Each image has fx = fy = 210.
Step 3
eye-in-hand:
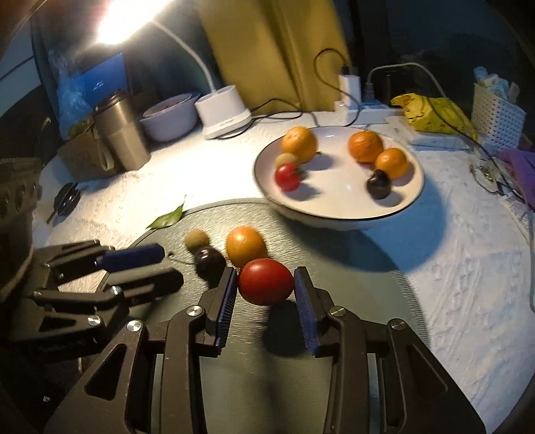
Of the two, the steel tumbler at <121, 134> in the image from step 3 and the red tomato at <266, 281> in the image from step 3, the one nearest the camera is the red tomato.
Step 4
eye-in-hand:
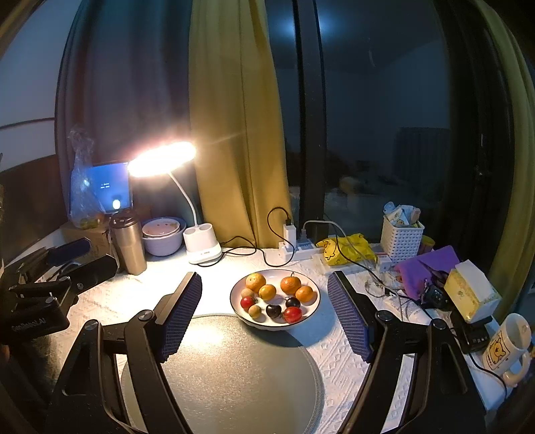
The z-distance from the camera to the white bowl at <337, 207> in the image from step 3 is 17.9 cm.
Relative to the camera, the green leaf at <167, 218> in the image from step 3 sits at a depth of 22.6 cm.
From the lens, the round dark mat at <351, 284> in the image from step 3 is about 13.4 cm away.
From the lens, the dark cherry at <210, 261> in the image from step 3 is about 14.5 cm away.
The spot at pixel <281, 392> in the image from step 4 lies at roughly 21.3 cm from the camera.
